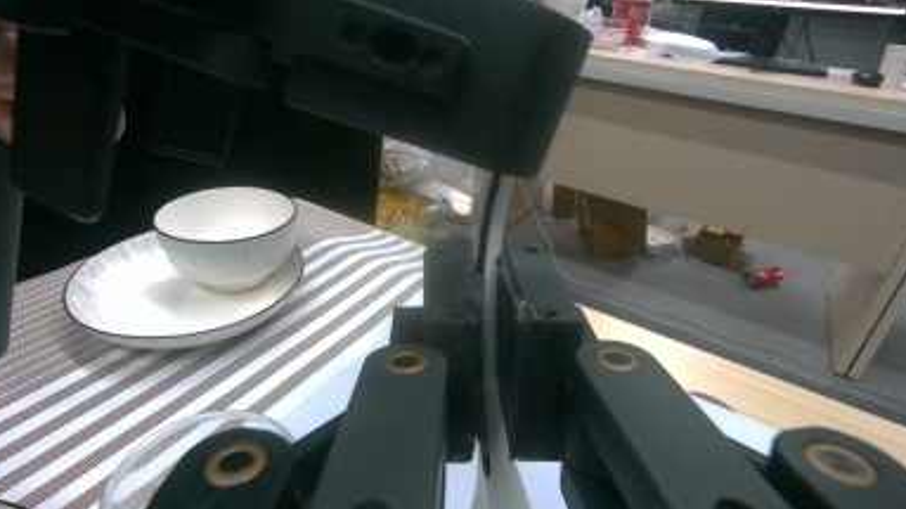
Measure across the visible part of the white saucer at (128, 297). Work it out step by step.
Actual span: about 16.8 cm
Edges: (65, 290), (289, 290)
Span in pixels = 289 - 65 = 224 px
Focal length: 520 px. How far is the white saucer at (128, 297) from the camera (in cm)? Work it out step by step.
Distance from the camera = focal length * actual span / span in pixels = 520 * 16.8 / 224 = 39.0 cm
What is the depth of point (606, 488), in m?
0.066
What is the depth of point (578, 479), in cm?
7.2
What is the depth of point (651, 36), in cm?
175.5
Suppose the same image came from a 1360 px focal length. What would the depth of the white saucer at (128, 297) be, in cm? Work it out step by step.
Distance from the camera = focal length * actual span / span in pixels = 1360 * 16.8 / 224 = 102.0 cm
